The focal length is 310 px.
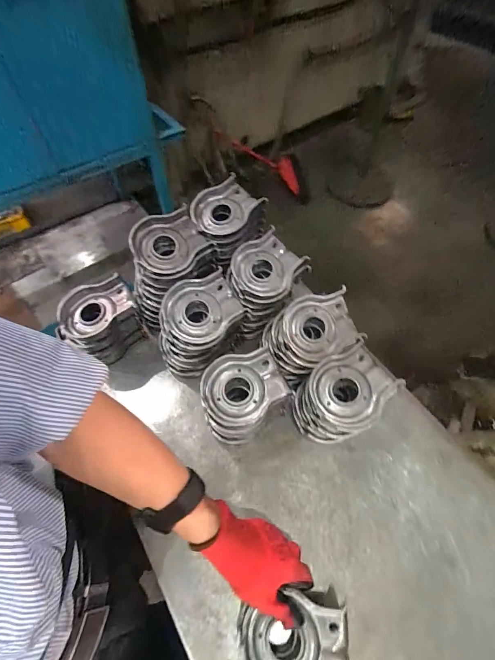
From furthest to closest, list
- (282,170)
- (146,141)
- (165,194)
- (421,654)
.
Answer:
(282,170), (165,194), (146,141), (421,654)

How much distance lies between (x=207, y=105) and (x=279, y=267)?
5.215ft

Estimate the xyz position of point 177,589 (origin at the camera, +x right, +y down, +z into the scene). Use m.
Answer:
(-0.096, 0.354, 0.400)

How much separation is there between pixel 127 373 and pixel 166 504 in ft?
1.12

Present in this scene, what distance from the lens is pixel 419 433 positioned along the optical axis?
1.691 feet

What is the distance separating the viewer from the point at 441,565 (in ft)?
1.39

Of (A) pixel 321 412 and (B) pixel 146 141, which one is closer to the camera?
(A) pixel 321 412

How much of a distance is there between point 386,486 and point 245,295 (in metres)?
0.38

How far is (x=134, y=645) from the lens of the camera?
0.38 m

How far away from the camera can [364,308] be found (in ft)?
6.86

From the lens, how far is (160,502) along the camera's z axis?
11.59 inches

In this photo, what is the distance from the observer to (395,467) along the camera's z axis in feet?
1.62

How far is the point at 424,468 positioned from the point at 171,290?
0.50 m

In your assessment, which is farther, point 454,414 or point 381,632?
point 454,414

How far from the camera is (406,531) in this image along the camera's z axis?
0.45 meters

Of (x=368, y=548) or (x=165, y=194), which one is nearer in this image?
(x=368, y=548)

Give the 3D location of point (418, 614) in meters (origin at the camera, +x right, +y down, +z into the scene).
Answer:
(0.226, 0.376, 0.389)

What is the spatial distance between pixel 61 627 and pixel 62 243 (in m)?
1.73

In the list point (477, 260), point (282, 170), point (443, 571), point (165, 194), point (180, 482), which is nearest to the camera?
point (180, 482)

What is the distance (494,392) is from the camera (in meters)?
1.02

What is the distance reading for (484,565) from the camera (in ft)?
1.38

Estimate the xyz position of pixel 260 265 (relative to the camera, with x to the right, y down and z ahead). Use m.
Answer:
(0.023, -0.113, 0.573)

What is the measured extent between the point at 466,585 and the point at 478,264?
1649 millimetres
